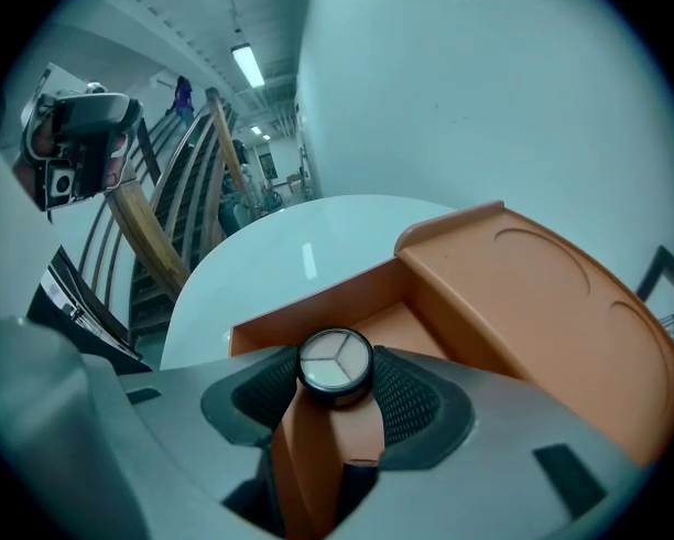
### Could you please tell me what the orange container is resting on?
A white round table

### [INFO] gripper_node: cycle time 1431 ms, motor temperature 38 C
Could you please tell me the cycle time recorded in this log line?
The recorded cycle time is 1431 ms.

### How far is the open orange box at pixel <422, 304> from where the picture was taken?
approx. 12 cm

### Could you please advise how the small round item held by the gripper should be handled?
Gently, keeping it level

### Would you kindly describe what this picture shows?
A gripper holds a small round case with three pale sections over an open orange container on a white round table, with a staircase in the background.

